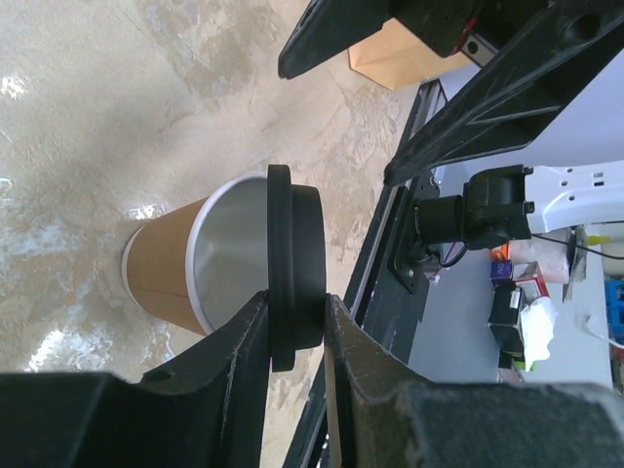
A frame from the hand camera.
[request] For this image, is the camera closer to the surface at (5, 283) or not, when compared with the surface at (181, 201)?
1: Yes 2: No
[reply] 1
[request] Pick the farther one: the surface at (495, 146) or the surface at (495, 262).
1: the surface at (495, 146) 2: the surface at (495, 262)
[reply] 2
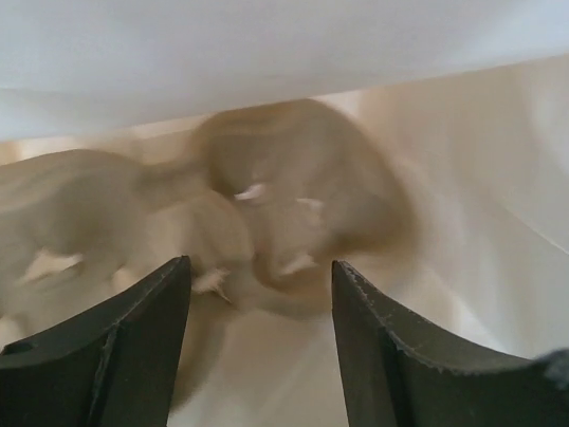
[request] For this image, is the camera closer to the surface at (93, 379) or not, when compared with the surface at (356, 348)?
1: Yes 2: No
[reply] 1
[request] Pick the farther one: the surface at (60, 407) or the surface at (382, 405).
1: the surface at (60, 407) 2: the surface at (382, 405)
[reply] 2
